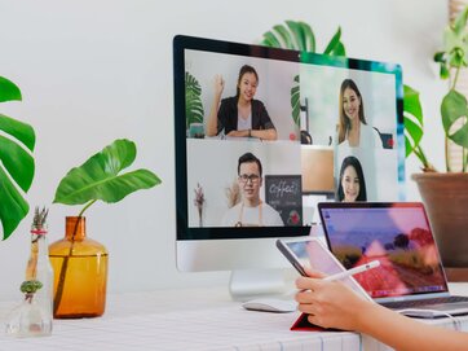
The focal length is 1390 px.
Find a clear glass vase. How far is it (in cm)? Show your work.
Position in the image: (36, 293)
Opposite edges: (29, 336), (42, 227)
Apparent span = sqrt((42 - 29)^2 + (336 - 227)^2) = 110 px
Real span ≈ 17.2 cm
Distance from the camera = focal length * real span / apparent span = 1390 * 17.2 / 110 = 217.3 cm
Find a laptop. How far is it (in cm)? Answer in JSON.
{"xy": [394, 255], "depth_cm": 256.5}
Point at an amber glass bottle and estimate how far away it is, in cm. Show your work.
Position in the image: (78, 272)
Opposite edges: (75, 216), (79, 317)
Apparent span = sqrt((79 - 75)^2 + (317 - 216)^2) = 101 px
Real span ≈ 17.5 cm
Distance from the camera = focal length * real span / apparent span = 1390 * 17.5 / 101 = 240.8 cm
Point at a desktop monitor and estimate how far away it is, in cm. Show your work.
Position in the image: (274, 150)
Opposite edges: (176, 238), (383, 62)
Apparent span = sqrt((383 - 176)^2 + (238 - 62)^2) = 272 px
Real span ≈ 53.0 cm
Distance from the camera = focal length * real span / apparent span = 1390 * 53.0 / 272 = 270.8 cm
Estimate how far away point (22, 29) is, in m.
2.820
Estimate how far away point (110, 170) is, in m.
2.468
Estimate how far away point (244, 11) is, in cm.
323.4
